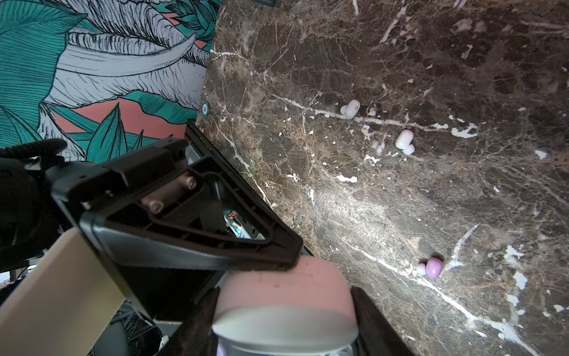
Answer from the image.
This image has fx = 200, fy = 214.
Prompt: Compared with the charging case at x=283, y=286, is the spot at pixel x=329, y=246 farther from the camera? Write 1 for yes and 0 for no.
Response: 1

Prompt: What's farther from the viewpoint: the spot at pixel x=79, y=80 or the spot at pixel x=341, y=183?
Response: spot at pixel x=79, y=80

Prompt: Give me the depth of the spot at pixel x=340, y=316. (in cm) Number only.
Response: 7.3

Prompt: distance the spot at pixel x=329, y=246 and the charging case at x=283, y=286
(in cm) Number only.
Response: 27.1

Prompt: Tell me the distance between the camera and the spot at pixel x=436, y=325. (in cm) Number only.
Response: 23.8

